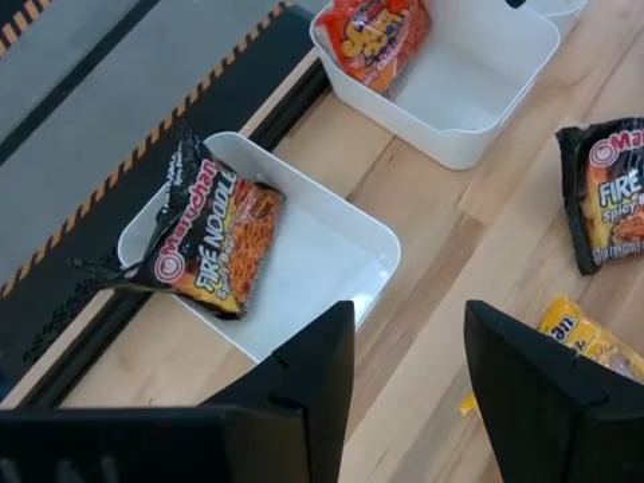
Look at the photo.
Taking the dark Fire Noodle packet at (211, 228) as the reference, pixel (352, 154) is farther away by 95 mm.
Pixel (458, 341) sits 369 mm from the camera.
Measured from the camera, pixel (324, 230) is 421 mm away.
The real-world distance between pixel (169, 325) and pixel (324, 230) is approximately 170 mm.
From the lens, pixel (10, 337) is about 1391 mm away.
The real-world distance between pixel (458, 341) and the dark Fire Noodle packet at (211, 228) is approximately 228 mm.
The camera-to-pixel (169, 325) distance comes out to 424 mm.
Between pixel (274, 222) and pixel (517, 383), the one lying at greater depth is pixel (274, 222).
